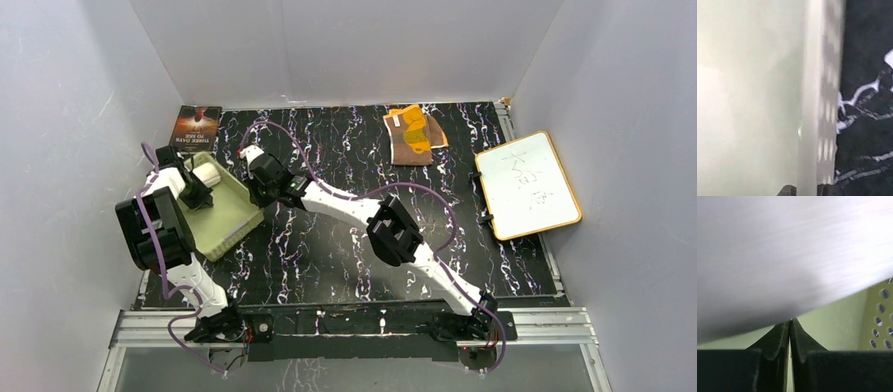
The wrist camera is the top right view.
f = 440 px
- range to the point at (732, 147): 212 millimeters.
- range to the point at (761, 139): 209 millimeters.
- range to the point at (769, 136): 208 millimeters.
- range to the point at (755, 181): 209 millimeters.
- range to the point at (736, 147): 211 millimeters.
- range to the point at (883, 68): 201 millimeters.
